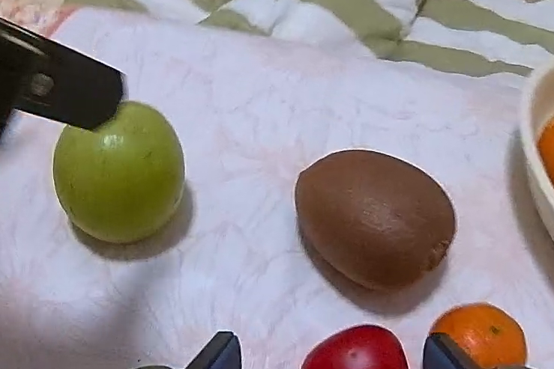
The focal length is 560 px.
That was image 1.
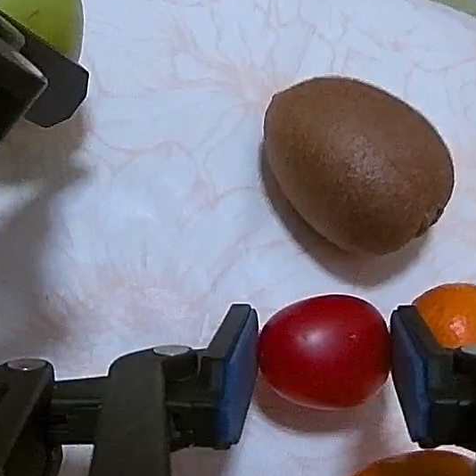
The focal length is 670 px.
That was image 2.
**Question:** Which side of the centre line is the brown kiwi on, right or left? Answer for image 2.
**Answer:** right

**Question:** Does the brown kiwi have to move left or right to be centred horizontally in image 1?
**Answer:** left

